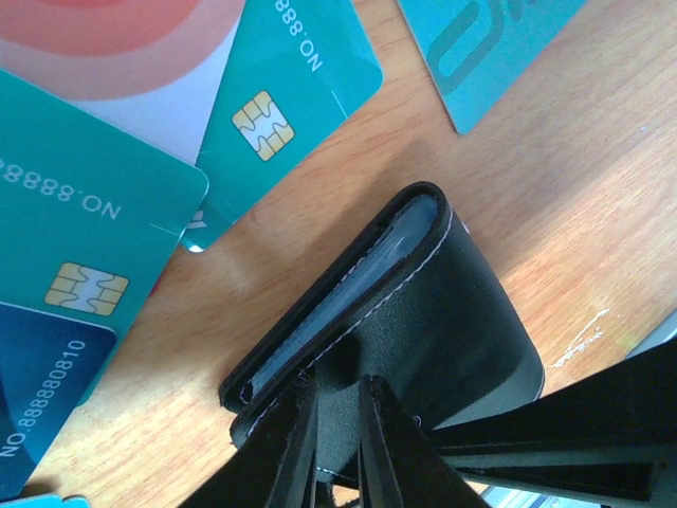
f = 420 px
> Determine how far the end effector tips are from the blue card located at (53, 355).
5.8 cm
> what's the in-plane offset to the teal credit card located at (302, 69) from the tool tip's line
left: 0.7 cm and up: 6.9 cm
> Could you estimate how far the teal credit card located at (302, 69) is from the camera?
7.7 cm
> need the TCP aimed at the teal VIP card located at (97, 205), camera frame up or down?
up
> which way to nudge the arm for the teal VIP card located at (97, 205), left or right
left
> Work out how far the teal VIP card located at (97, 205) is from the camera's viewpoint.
6.7 cm
